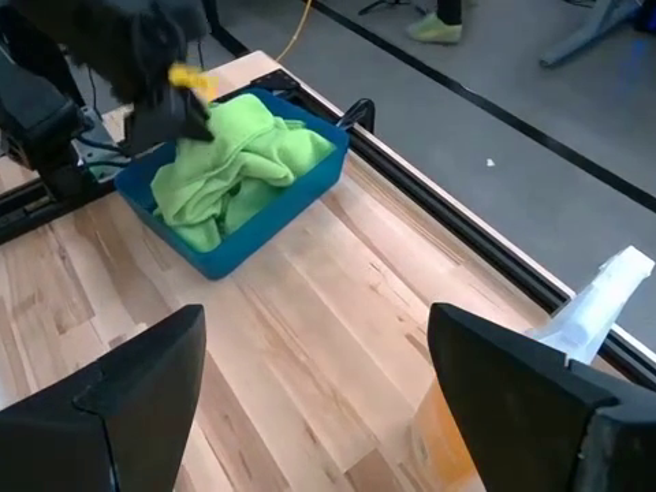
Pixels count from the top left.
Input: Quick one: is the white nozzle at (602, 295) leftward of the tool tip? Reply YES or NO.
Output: NO
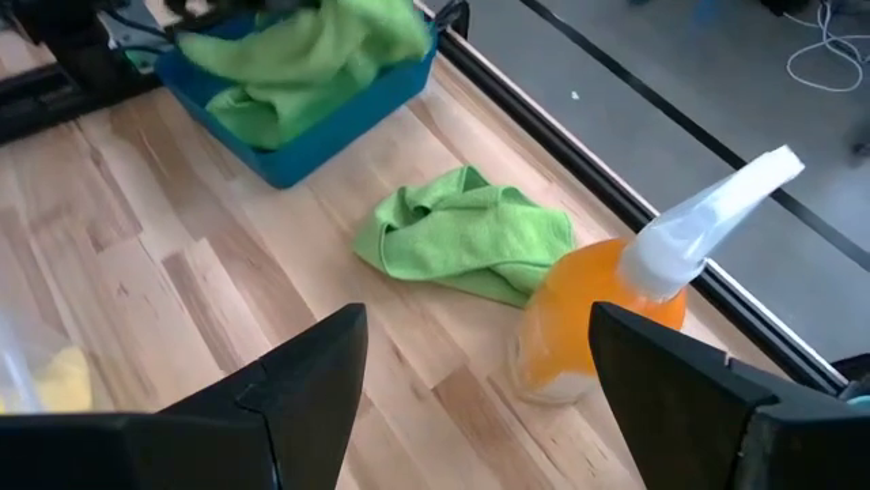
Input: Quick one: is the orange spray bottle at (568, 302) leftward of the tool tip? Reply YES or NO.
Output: NO
